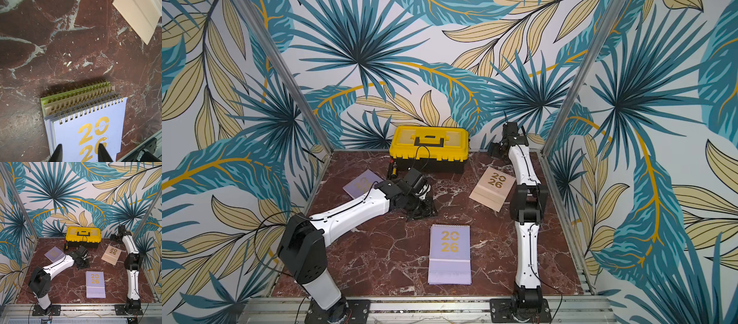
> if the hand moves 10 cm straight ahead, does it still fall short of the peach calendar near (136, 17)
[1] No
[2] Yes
2
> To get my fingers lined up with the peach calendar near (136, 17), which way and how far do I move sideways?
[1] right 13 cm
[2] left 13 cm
1
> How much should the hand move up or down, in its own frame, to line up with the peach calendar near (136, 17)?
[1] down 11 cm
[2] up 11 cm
2
